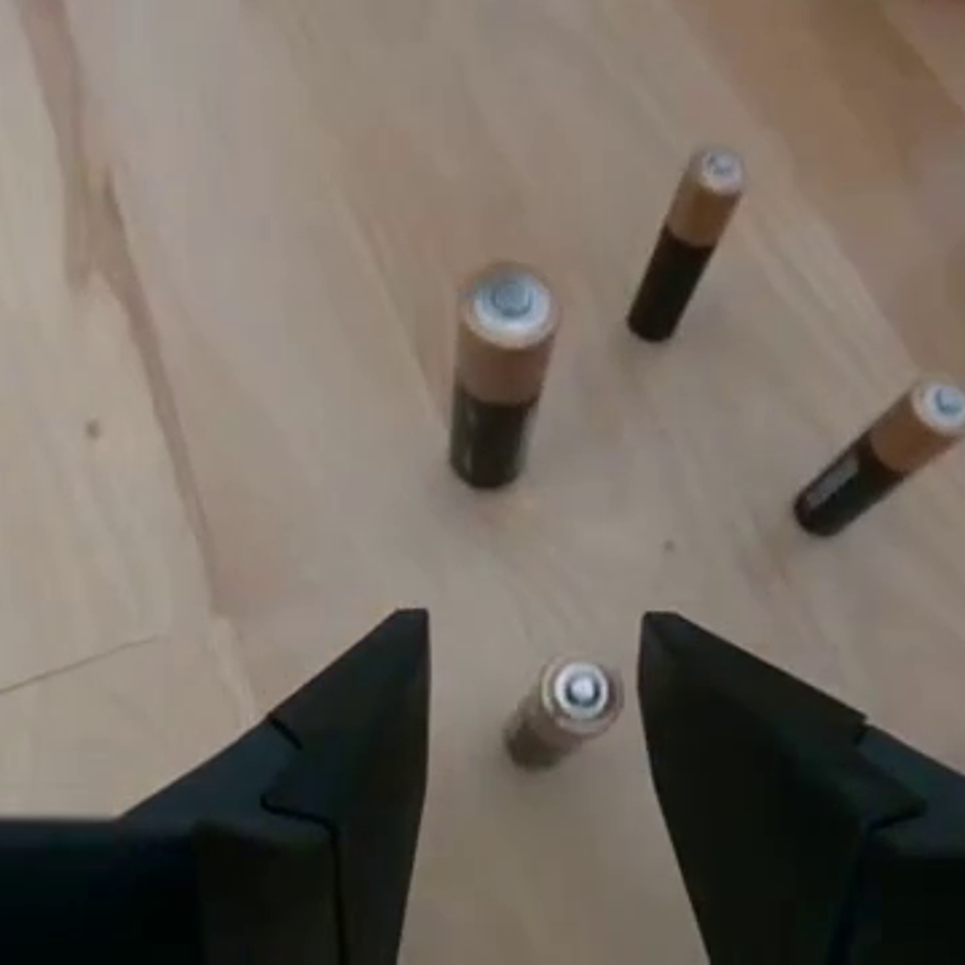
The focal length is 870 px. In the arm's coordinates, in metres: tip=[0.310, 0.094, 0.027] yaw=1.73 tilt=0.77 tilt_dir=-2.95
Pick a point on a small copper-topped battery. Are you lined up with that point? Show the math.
Small copper-topped battery: at (510, 312)
Where the gripper would land, going straight down: (528, 686)
Error right in the image ~ -0.003 m
Error up in the image ~ 0.041 m
Image right, in the arm's axes = (cos(yaw), sin(yaw)) = (cos(1.73), sin(1.73)) = (-0.159, 0.987)
Image up, in the arm's axes = (-sin(yaw), cos(yaw)) = (-0.987, -0.159)
Move = error right * image right + error up * image up = -0.003 * (-0.159, 0.987) + 0.041 * (-0.987, -0.159) = (-0.040, -0.009) m
Goal = tip + move = (0.310, 0.094) + (-0.040, -0.009) = (0.270, 0.085) m
Length of the move = sqrt((-0.040)**2 + (-0.009)**2) = 0.041 m
Lined up (within 0.02 m)? 0.041 >= 0.02, so no
